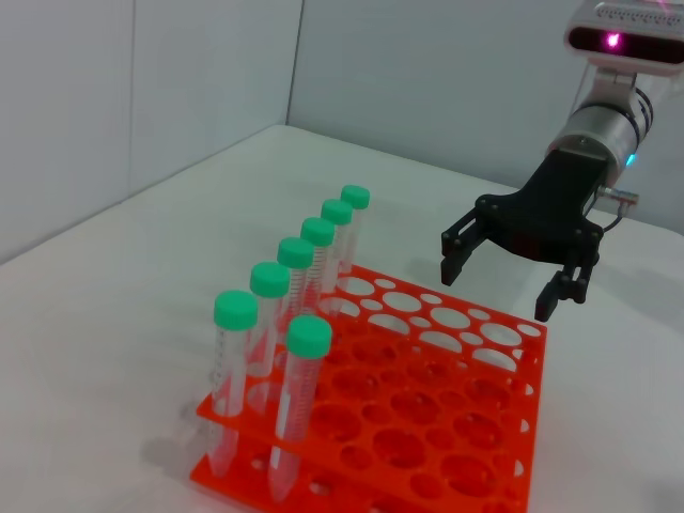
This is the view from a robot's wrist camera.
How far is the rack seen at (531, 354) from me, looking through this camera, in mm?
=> 443
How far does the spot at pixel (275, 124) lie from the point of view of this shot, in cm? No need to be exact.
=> 94
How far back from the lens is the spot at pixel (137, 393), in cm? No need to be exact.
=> 41
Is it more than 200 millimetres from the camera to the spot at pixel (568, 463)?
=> yes
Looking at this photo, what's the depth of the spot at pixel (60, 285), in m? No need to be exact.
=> 0.50
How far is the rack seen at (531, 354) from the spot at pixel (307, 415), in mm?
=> 188
